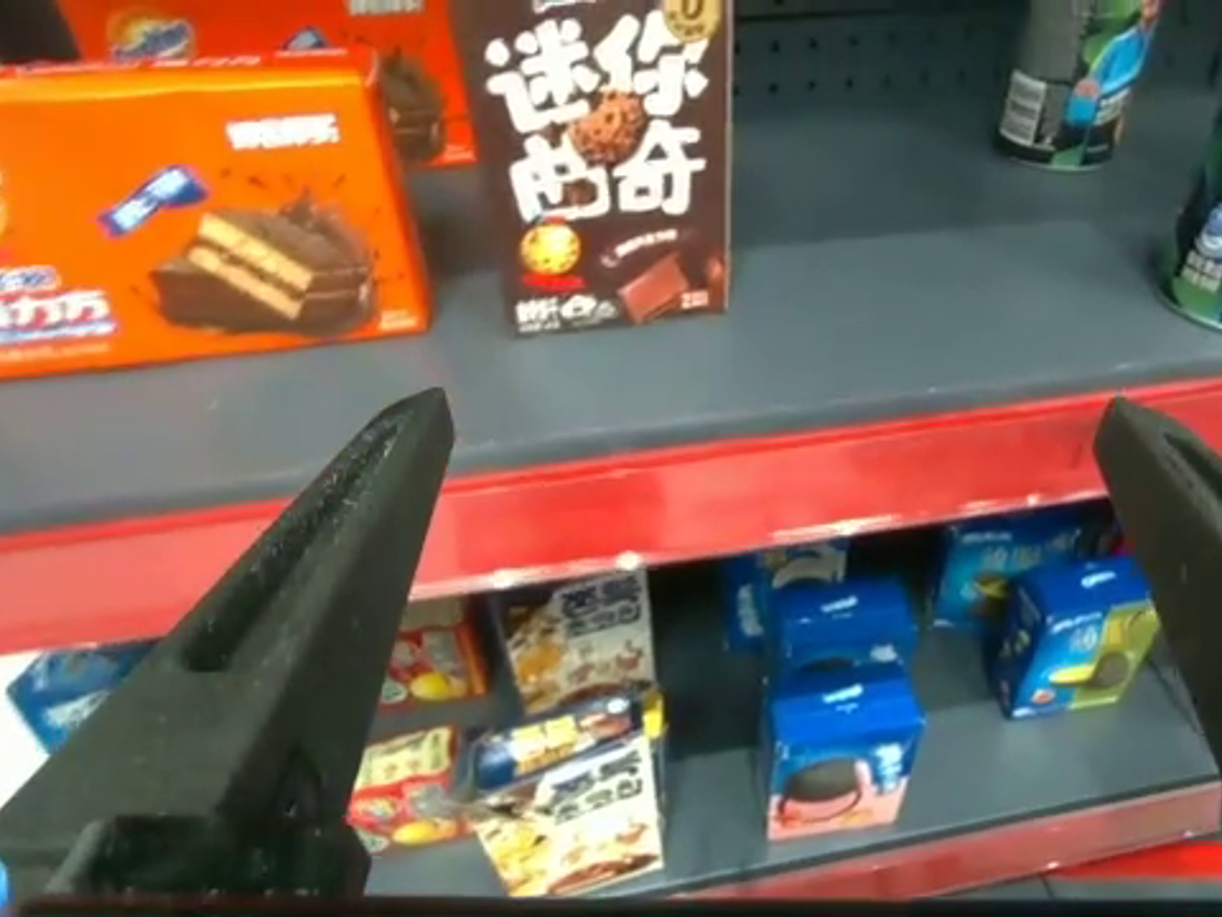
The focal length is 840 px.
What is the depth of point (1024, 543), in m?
0.682
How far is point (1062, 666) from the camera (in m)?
0.653
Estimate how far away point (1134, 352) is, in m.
0.340
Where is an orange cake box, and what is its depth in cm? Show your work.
Pixel: (151, 215)
Edges: (145, 61), (165, 361)
Size in the image = sqrt((165 - 145)^2 + (361 - 61)^2) = 301 px
True size: about 11.0 cm
Distance = focal length * true size / size in the image = 840 * 11.0 / 301 = 30.7 cm
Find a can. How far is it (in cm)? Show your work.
Pixel: (1083, 113)
Edges: (1020, 61), (1130, 92)
Size in the image = sqrt((1130 - 1020)^2 + (92 - 61)^2) = 114 px
True size: about 6.1 cm
Distance = focal length * true size / size in the image = 840 * 6.1 / 114 = 44.9 cm
